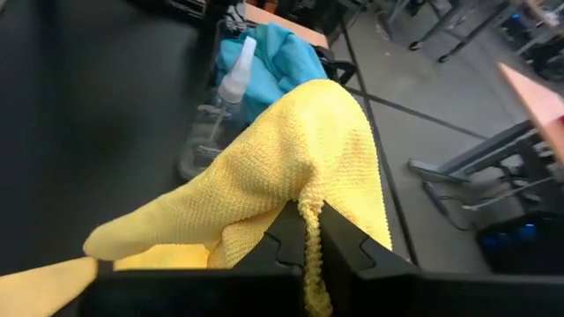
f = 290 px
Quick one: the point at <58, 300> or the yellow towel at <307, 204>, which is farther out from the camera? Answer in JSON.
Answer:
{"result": "point at <58, 300>"}
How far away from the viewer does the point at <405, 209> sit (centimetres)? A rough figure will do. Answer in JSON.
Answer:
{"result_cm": 204}
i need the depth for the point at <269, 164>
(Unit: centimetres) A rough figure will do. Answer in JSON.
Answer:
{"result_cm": 10}
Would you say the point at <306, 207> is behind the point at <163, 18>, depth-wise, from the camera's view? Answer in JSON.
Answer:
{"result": false}
